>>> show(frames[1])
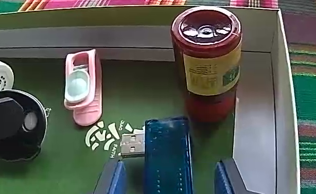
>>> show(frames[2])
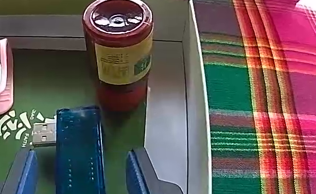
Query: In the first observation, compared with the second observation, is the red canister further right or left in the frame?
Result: right
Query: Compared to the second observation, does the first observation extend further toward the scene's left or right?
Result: left
